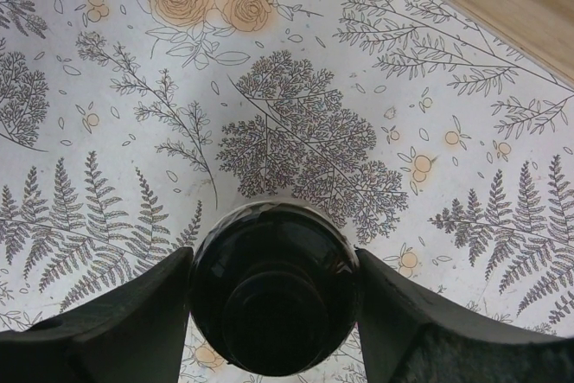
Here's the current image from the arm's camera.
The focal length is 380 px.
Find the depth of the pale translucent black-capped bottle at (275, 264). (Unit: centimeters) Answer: 11.1 cm
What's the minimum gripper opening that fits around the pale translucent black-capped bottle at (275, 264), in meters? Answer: 0.056 m
